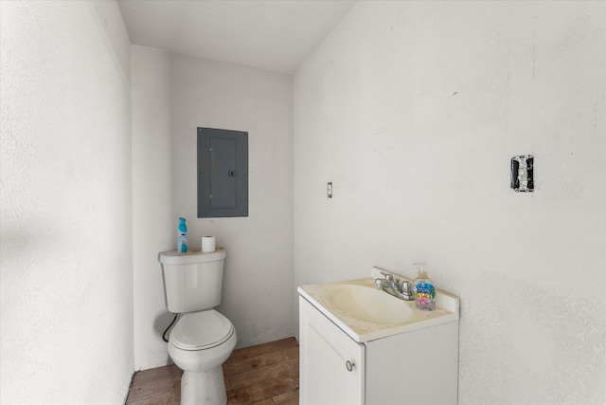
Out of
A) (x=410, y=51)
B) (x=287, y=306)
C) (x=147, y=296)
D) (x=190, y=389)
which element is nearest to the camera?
(x=410, y=51)

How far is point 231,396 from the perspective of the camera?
1699 mm

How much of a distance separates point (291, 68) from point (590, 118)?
201cm

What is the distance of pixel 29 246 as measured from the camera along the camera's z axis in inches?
27.9

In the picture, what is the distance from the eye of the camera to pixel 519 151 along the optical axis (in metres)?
0.83

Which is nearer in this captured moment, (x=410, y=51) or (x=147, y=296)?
(x=410, y=51)

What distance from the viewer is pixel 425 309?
3.39 ft

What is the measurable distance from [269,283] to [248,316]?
30 centimetres

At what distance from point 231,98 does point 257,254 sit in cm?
126

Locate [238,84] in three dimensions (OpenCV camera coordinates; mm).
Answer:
(-513, -929, 2234)

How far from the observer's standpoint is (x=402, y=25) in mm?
1243

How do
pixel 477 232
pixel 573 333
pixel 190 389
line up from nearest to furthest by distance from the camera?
1. pixel 573 333
2. pixel 477 232
3. pixel 190 389

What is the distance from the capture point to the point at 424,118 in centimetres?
114

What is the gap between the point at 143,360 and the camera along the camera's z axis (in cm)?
198

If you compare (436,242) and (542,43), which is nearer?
(542,43)

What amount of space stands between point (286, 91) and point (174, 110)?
0.90 m

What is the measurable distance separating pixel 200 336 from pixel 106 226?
0.80 m

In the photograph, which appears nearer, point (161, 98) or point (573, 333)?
point (573, 333)

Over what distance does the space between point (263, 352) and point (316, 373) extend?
48.1 inches

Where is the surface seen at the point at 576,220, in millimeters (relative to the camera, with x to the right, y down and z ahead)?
(690, 45, 714)

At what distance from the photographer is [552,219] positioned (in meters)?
0.76

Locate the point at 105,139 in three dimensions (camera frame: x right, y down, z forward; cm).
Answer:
(-92, -29, 132)

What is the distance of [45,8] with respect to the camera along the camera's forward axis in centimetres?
76
